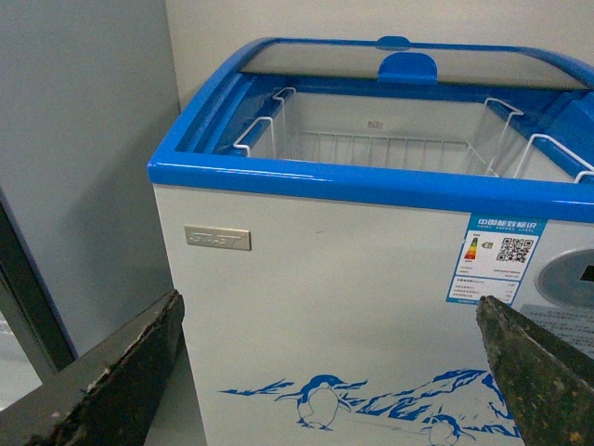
How distant is the fridge near column 371, row 308 from the gripper fingertips? 31.5 cm.
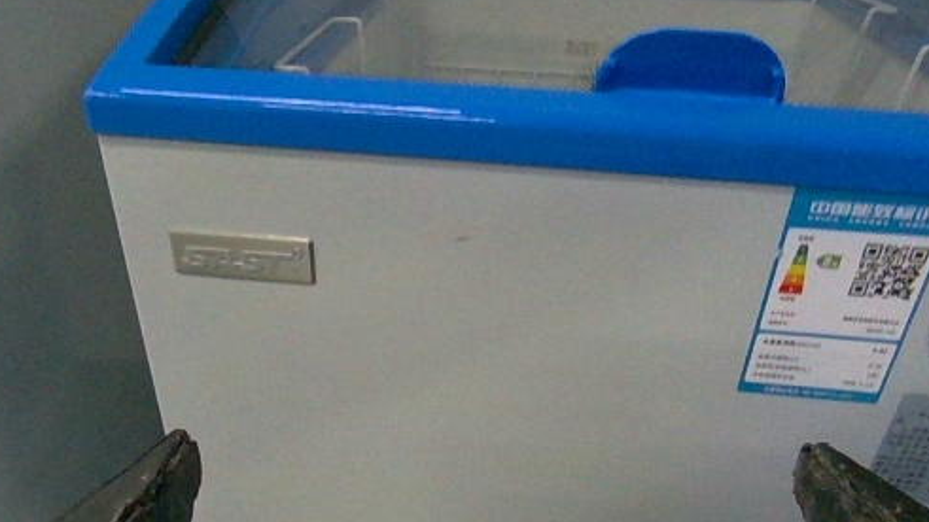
How distant is the fridge near column 447, row 390 from the gripper fingertips? 28.4 cm.
